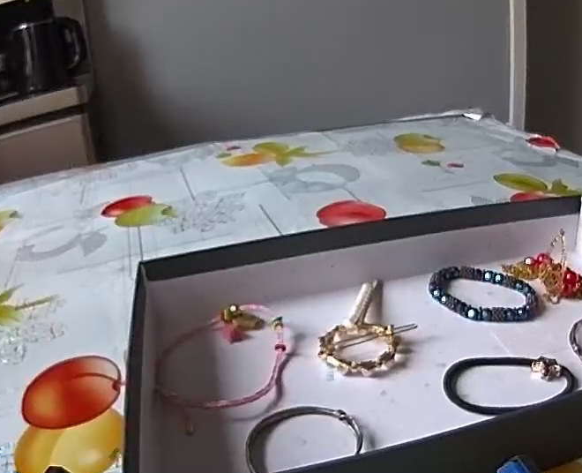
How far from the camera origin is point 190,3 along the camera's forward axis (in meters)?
1.337

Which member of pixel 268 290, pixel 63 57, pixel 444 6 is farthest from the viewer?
pixel 444 6

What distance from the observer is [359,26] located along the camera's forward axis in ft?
4.844

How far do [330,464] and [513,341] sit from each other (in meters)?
0.151

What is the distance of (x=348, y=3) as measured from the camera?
144.1 cm

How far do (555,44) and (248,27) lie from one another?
1331 mm

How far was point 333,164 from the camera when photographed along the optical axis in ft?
1.858

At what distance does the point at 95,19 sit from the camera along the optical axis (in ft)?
4.218

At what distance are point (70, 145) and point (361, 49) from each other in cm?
86.0

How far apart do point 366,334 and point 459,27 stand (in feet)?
5.033

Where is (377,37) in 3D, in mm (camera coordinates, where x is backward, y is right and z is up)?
(-1498, 248, 584)

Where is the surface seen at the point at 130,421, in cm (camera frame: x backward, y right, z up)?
(-17.9, -5.7, -6.4)

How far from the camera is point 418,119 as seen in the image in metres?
0.732

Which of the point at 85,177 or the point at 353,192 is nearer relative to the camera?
the point at 353,192

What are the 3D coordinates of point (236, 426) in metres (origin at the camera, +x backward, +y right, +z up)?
(-0.222, -0.023, -0.081)

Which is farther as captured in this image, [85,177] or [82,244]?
[85,177]

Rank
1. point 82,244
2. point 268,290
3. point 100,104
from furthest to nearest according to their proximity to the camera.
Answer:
point 100,104 > point 82,244 > point 268,290

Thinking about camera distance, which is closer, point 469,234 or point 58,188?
point 469,234

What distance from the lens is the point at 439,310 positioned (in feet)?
0.954

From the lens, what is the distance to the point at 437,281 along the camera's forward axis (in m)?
0.310

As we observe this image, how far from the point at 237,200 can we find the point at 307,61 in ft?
3.588

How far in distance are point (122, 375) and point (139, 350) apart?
48 millimetres

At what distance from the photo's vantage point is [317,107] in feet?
5.017
